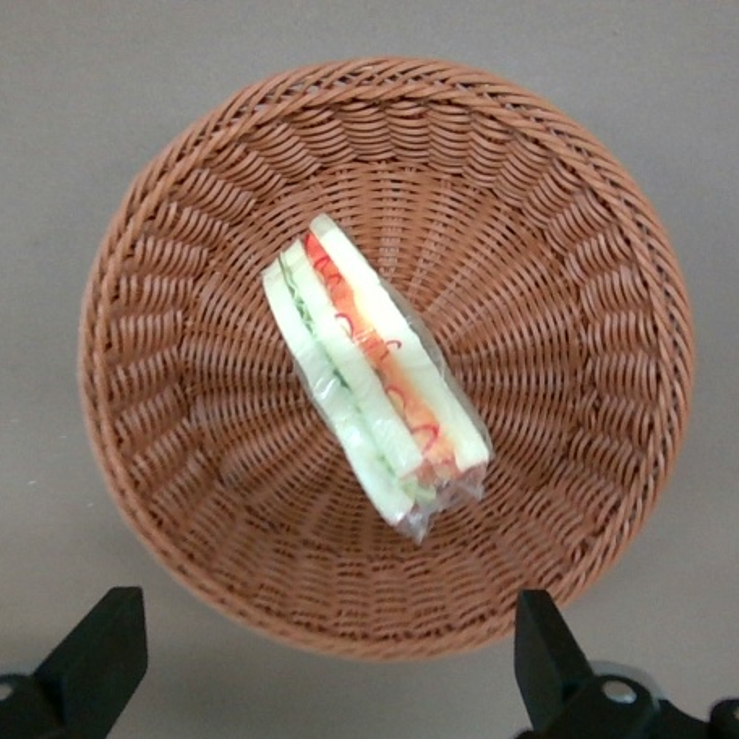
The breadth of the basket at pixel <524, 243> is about 286 millimetres.
